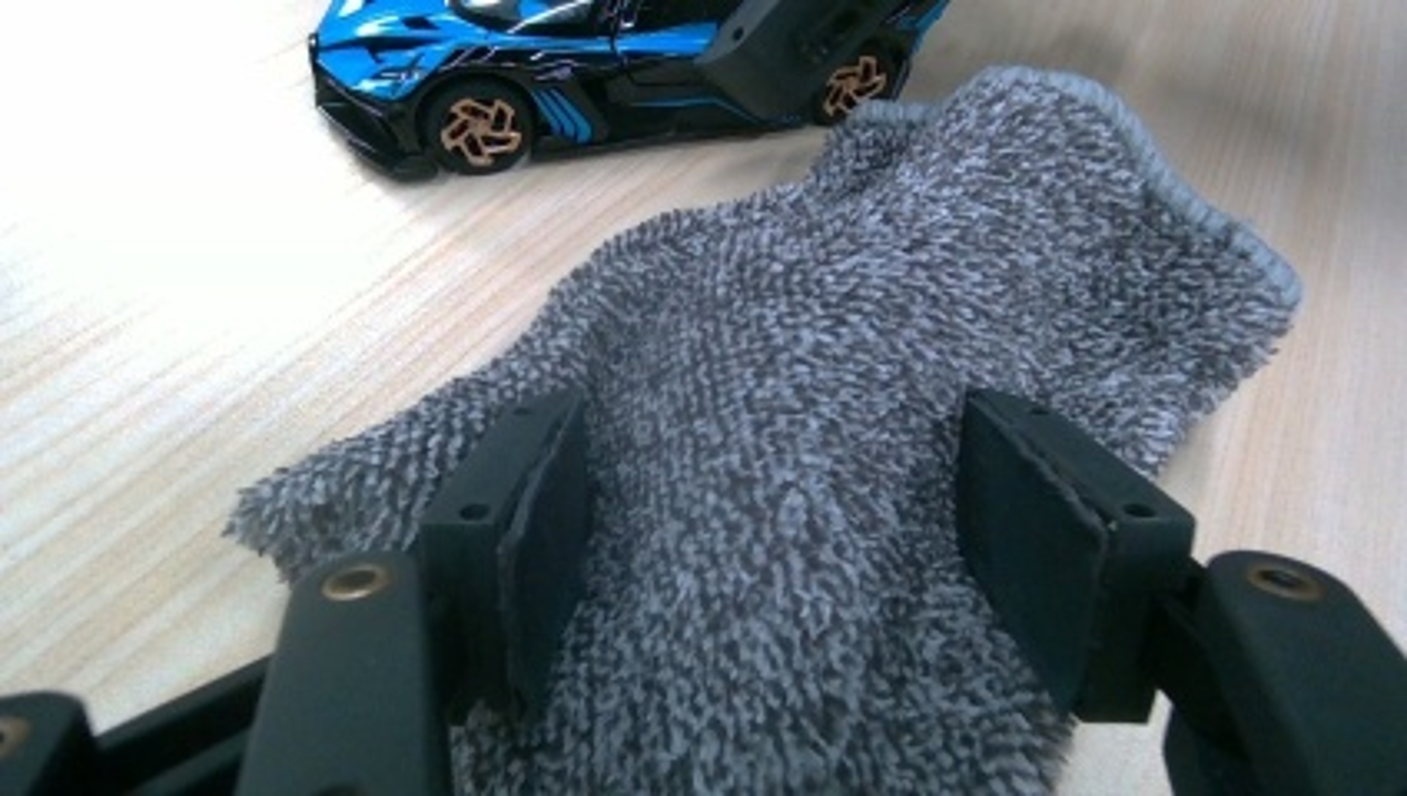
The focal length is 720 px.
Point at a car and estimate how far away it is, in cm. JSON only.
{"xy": [462, 84], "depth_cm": 15.0}
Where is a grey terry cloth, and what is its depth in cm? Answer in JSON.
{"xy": [990, 250], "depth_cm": 11.4}
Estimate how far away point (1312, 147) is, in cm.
20.7
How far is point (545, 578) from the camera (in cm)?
7.5
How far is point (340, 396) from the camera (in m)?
0.12
